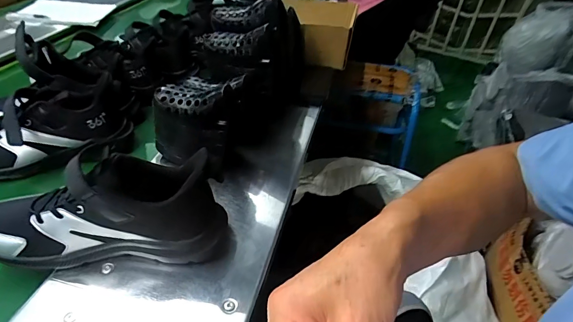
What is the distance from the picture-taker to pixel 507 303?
2.739ft

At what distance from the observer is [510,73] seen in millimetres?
1642

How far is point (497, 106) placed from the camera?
1605 mm

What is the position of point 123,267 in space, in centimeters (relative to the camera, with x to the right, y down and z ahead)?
(-20.3, 13.2, 40.8)

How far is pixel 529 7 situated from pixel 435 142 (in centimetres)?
118.8

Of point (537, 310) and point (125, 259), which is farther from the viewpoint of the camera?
point (537, 310)

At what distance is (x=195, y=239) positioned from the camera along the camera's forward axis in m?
0.39

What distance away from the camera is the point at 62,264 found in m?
0.38

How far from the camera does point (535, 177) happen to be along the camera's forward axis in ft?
1.04

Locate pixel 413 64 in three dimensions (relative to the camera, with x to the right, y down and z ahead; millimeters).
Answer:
(768, -583, 2161)

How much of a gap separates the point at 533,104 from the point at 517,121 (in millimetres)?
107

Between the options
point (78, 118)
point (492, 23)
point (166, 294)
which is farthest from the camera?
point (492, 23)

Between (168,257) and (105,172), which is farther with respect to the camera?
(168,257)

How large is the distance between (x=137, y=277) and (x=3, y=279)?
6.67 inches

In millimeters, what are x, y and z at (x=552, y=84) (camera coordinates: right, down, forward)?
(1089, -312, 1499)

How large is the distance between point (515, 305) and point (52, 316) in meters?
0.91

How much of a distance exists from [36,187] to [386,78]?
101.5 cm

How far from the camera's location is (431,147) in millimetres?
2012

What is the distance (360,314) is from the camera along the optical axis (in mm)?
200

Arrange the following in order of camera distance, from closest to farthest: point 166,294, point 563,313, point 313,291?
point 313,291 → point 563,313 → point 166,294

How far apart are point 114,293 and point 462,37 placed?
8.640ft

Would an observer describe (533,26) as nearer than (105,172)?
No

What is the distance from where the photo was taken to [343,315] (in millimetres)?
200
